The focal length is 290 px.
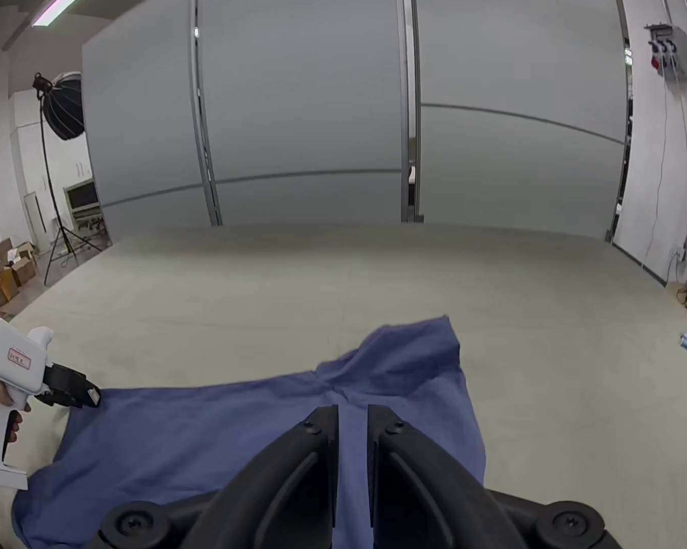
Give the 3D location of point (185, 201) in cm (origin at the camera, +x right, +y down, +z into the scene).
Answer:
(-87.4, -41.4, 142.9)

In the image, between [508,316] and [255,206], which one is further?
[255,206]

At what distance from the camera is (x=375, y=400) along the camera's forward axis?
1.085 feet

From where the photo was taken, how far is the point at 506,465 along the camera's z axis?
0.233 meters

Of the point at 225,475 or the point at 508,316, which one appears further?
the point at 508,316

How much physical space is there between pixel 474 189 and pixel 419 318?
3.282 ft

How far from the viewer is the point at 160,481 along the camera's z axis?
229 millimetres

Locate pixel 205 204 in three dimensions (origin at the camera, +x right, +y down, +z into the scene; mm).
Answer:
(-747, -382, 1428)

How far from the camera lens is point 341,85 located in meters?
1.100

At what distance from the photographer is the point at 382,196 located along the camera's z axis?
4.305ft

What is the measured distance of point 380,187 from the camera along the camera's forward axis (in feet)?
4.248

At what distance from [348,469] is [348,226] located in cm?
78.2

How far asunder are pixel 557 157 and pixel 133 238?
1972mm

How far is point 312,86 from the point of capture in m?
1.115

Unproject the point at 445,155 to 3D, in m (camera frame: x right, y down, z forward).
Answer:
(0.451, -0.535, 1.172)

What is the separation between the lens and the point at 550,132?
1.030m

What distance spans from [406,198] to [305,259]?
0.766 m

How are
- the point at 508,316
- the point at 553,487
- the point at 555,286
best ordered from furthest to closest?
the point at 555,286 > the point at 508,316 > the point at 553,487

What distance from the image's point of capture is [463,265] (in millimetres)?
650

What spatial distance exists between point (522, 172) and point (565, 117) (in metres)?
0.385

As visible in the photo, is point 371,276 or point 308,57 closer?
point 371,276

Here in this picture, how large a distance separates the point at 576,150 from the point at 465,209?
2.267ft

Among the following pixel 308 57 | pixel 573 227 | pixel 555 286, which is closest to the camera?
pixel 555 286
